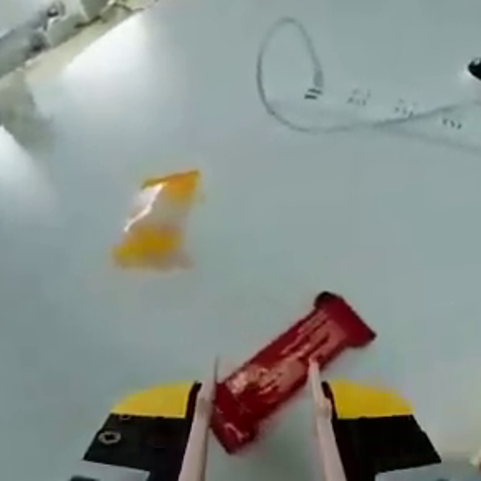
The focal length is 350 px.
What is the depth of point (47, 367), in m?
0.193
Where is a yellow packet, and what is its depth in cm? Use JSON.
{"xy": [151, 242], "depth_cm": 22.0}
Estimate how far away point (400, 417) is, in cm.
8.0
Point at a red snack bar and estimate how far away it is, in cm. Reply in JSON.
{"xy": [261, 385], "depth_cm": 15.8}
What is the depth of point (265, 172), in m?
0.259
